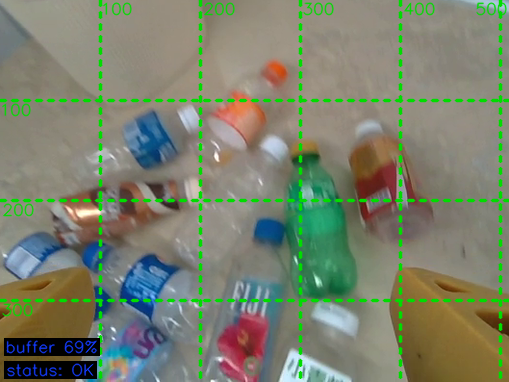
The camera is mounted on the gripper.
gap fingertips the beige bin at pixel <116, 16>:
40.3 cm
